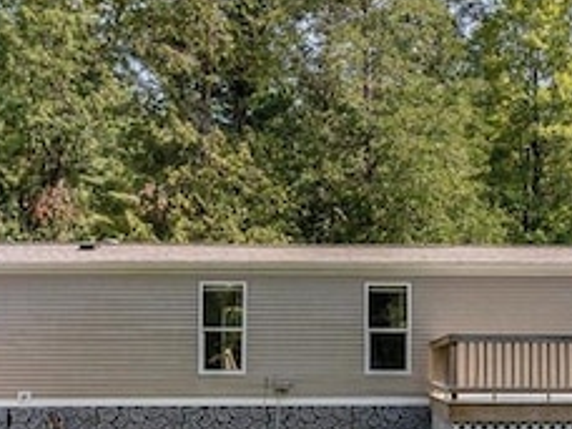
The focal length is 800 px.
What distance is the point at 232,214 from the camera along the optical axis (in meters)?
19.3

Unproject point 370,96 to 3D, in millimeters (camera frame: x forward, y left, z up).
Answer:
(20161, -2149, 2826)

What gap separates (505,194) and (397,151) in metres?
4.43

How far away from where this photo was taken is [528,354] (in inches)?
387

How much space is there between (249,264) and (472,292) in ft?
11.0

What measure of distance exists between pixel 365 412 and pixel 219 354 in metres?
2.37

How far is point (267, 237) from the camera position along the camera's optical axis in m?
18.9

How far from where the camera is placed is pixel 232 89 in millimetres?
21822

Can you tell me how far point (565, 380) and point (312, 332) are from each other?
3.88 m

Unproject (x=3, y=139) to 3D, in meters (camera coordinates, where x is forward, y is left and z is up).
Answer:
(21.55, 6.80, 1.69)

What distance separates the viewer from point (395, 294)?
11985 mm

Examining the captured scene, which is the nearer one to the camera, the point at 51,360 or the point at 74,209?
the point at 51,360

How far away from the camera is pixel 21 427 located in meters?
12.0

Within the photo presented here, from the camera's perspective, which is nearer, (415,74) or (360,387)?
(360,387)

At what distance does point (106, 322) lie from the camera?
12.3 meters

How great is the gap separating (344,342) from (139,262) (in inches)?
127

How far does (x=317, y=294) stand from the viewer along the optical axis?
1203 cm

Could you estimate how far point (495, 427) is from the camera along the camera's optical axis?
338 inches

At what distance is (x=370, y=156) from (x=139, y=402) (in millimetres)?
9717

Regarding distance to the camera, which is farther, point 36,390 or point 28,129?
point 28,129

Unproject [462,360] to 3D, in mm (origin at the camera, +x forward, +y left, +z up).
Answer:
(9295, -2137, -1747)
